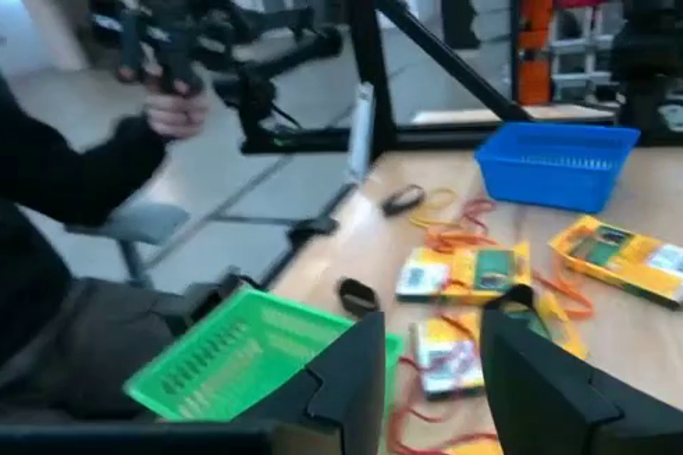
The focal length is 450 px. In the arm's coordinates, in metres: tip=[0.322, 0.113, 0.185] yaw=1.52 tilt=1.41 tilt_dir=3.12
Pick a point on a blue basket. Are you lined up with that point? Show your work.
Blue basket: pixel (559, 180)
Spot straight below the gripper: below the image
Offset right in the image ≈ 0.148 m
Offset up in the image ≈ 0.361 m
Image right, in the arm's axes = (cos(yaw), sin(yaw)) = (cos(1.52), sin(1.52)) = (0.051, 0.999)
Image up, in the arm's axes = (-sin(yaw), cos(yaw)) = (-0.999, 0.051)
Move = offset right × image right + offset up × image up = 0.148 × (0.051, 0.999) + 0.361 × (-0.999, 0.051) = (-0.353, 0.166) m
Goal = tip + move = (0.322, 0.113) + (-0.353, 0.166) = (-0.031, 0.279) m
Length of the move = √((-0.353)² + 0.166²) = 0.390 m
Lined up (within 0.02 m)? 0.390 ≥ 0.02, so no
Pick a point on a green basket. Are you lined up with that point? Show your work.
Green basket: pixel (248, 348)
Spot straight below the gripper: below the image
Offset right in the image ≈ -0.149 m
Offset up in the image ≈ 0.183 m
Image right, in the arm's axes = (cos(yaw), sin(yaw)) = (cos(1.52), sin(1.52)) = (0.051, 0.999)
Image up, in the arm's axes = (-sin(yaw), cos(yaw)) = (-0.999, 0.051)
Move = offset right × image right + offset up × image up = -0.149 × (0.051, 0.999) + 0.183 × (-0.999, 0.051) = (-0.190, -0.140) m
Goal = tip + move = (0.322, 0.113) + (-0.190, -0.140) = (0.132, -0.027) m
Length of the move = √((-0.190)² + (-0.140)²) = 0.236 m
Lined up (within 0.02 m)? 0.236 ≥ 0.02, so no
